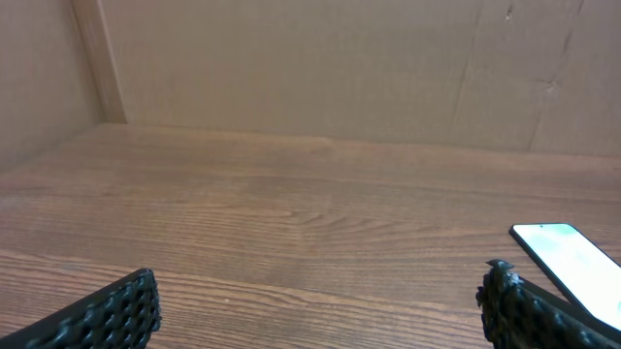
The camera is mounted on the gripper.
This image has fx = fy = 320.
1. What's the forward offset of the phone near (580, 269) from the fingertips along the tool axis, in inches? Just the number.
6.7
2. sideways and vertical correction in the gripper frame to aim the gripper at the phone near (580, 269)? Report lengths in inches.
right by 10.7, down by 6.0
